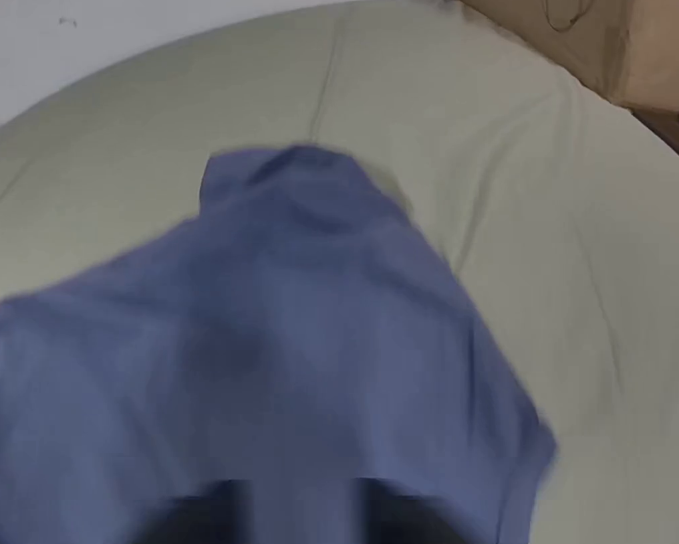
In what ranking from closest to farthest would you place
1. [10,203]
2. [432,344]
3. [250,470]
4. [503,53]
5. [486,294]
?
[250,470]
[432,344]
[486,294]
[10,203]
[503,53]

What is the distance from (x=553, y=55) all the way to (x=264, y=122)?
47.6cm

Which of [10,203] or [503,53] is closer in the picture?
[10,203]

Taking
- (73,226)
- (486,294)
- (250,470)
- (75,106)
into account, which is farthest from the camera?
(75,106)

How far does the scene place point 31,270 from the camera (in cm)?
29.0

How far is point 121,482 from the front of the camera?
0.163 m

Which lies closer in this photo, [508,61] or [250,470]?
[250,470]

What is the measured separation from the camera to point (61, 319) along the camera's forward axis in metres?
0.233

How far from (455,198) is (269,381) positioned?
189 millimetres

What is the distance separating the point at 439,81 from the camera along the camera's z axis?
1.368ft

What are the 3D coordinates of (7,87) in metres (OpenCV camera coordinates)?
(-0.873, -0.559, 0.696)

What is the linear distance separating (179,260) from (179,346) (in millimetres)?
66

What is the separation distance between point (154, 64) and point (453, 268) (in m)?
0.729

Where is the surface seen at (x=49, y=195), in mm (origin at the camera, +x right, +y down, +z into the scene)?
(-354, -110, 375)

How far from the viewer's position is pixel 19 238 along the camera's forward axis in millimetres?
331

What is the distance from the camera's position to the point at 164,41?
0.765m

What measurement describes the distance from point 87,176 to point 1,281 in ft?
0.530

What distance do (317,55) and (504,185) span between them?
1.208 ft

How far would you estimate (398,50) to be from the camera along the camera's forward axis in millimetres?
499

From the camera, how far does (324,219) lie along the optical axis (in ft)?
0.850

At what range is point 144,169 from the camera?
362 mm

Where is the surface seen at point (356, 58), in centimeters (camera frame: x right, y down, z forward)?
(3.0, -30.0, 48.6)

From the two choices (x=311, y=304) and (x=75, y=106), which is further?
(x=75, y=106)
